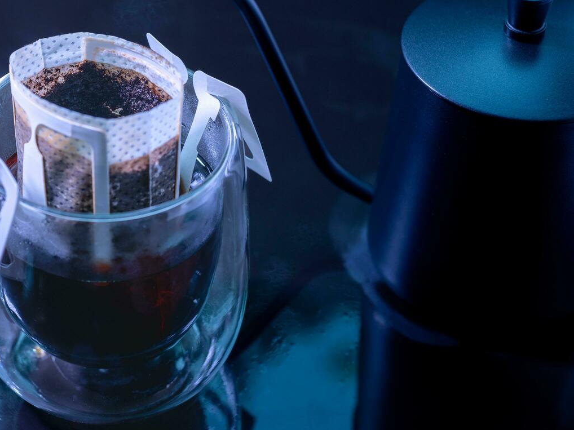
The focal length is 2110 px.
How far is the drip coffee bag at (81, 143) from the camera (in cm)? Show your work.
Edges: (97, 34), (97, 213)
Physical span ≈ 6.6 cm
Span in pixels = 213 - 34 = 179 px
Depth = focal length * physical span / span in pixels = 2110 * 6.6 / 179 = 77.8 cm
